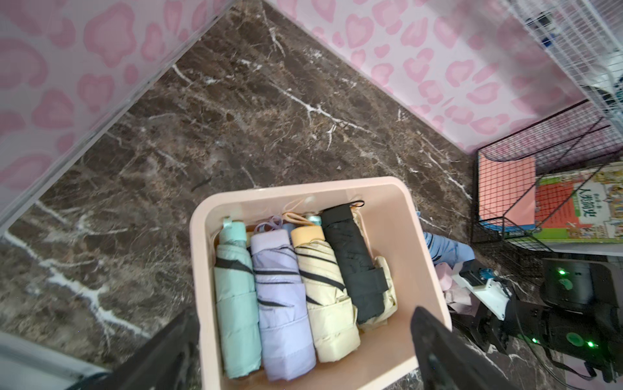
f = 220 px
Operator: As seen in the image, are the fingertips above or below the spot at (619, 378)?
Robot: Above.
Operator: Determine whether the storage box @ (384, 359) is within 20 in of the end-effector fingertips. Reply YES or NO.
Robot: YES.
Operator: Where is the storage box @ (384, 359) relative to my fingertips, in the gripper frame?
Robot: 3.8 in to the right, then 7.8 in down, then 3.5 in forward.
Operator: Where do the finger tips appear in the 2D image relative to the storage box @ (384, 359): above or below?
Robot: Above.
